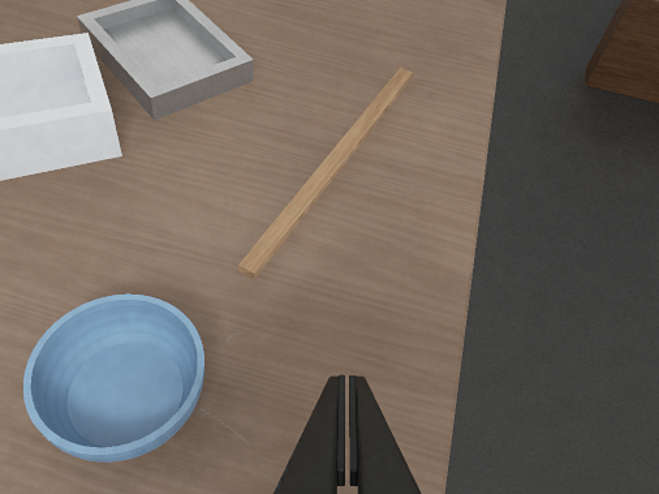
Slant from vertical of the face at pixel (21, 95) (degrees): 89
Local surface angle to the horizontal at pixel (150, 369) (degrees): 0
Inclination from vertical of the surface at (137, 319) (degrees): 18
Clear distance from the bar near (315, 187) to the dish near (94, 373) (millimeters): 43
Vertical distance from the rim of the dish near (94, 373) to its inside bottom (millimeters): 22
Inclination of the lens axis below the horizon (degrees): 53
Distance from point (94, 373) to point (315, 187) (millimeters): 136
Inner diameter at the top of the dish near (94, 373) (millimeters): 57
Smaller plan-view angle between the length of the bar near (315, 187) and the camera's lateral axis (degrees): 61
